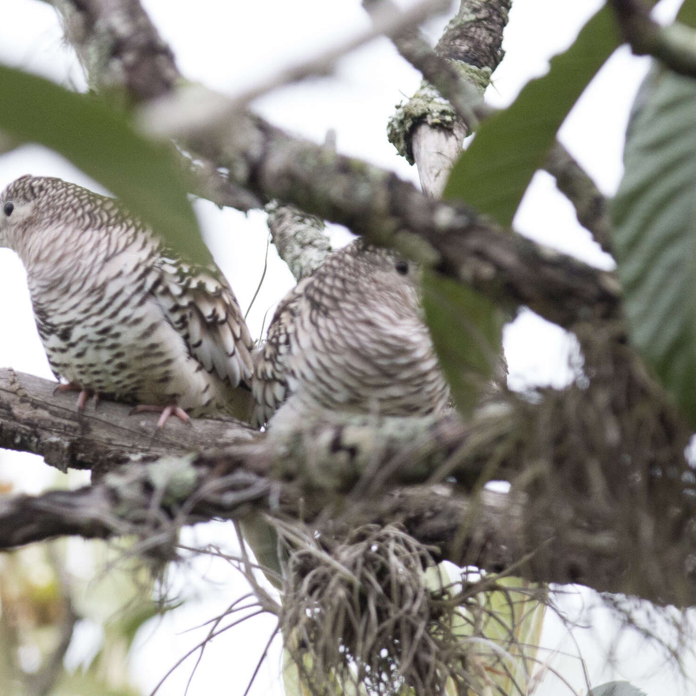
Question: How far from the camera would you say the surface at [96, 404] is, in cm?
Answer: 55.4

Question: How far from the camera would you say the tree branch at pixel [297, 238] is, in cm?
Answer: 65.3

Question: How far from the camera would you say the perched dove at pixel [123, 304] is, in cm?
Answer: 55.4

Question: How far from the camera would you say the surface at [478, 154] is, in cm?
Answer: 34.6

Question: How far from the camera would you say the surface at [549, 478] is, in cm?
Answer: 32.7

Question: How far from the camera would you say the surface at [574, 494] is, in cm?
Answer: 33.1

